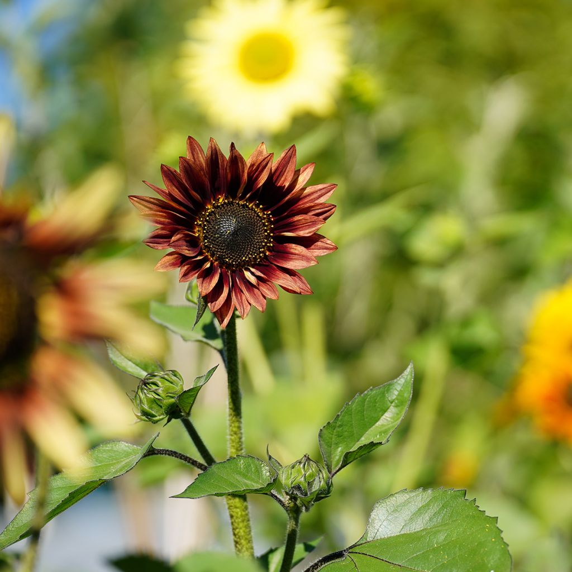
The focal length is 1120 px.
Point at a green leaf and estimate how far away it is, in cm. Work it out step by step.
Location: (365, 422)
Edges: (324, 461), (411, 379)
Apparent size = √((411 − 324)² + (461 − 379)²) = 120 px
Actual size ≈ 7.0 cm
Depth = focal length × actual size ÷ apparent size = 1120 × 7.0 ÷ 120 = 65.3 cm
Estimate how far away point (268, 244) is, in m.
0.68
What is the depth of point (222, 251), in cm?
66.9
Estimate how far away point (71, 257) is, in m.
0.64
